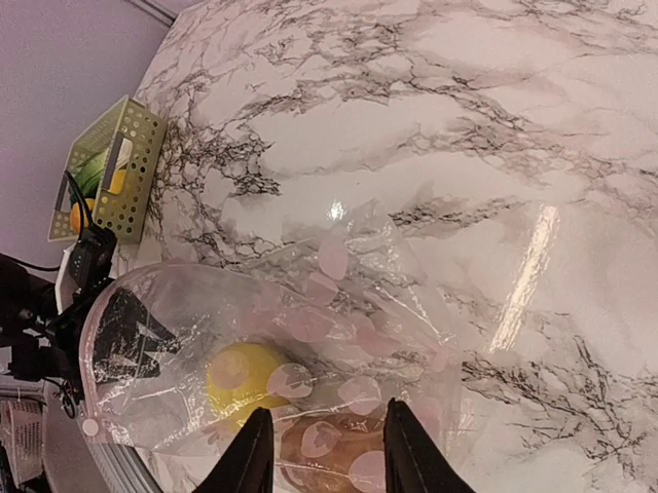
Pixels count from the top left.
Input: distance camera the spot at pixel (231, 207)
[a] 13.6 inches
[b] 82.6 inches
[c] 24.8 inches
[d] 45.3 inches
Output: [a] 13.6 inches
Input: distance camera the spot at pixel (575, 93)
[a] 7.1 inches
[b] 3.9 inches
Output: [a] 7.1 inches
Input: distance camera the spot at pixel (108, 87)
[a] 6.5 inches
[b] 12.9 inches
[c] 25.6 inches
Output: [c] 25.6 inches
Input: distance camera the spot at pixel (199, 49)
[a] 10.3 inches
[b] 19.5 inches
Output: [b] 19.5 inches
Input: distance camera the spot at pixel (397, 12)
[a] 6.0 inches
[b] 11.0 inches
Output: [b] 11.0 inches
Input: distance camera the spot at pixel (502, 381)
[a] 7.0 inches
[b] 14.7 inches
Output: [a] 7.0 inches
